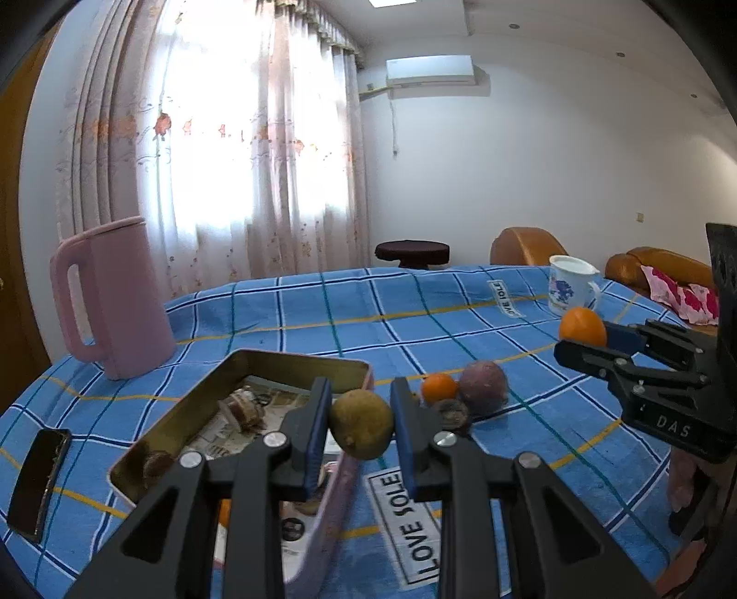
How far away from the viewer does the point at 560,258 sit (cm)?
43.3
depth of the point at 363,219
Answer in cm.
242.7
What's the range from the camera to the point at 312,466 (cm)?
7.2
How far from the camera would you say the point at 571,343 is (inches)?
5.3
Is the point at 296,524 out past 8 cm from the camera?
yes
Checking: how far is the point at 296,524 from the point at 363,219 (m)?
2.492
